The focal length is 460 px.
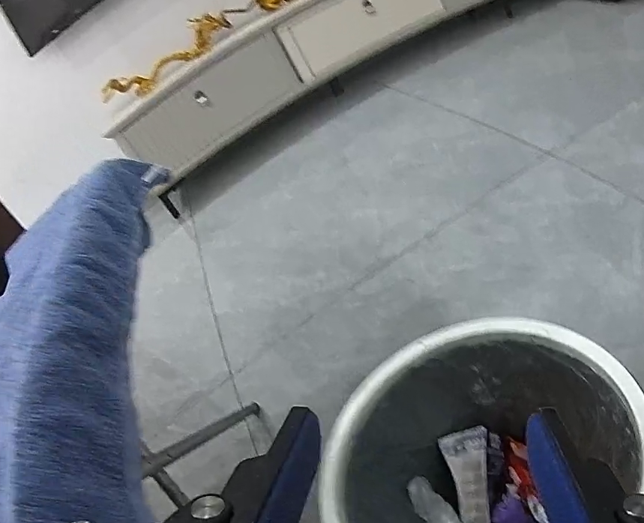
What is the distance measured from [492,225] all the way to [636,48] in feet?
2.905

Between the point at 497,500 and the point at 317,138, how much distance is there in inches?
50.25

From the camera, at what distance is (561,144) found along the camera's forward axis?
0.887m

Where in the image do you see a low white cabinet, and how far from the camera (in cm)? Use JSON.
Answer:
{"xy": [319, 41], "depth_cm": 145.8}

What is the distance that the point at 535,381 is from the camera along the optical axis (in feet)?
1.159

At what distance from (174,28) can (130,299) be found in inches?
58.31

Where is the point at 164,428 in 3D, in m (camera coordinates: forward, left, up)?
(0.875, 0.339, -0.330)

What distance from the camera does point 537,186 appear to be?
826mm

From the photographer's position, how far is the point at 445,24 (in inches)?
71.31

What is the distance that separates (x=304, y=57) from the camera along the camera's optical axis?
1473 mm

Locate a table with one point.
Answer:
(27, 416)

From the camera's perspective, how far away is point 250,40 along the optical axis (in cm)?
138.8

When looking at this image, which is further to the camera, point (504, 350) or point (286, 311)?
point (286, 311)

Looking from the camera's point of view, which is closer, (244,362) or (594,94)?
(244,362)

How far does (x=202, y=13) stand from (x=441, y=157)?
1111mm

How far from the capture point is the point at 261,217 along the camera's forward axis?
4.150ft

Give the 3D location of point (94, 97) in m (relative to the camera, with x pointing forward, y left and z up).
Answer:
(1.533, 0.892, 0.622)

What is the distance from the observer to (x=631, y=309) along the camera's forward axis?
553mm

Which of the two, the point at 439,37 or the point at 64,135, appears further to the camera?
the point at 439,37
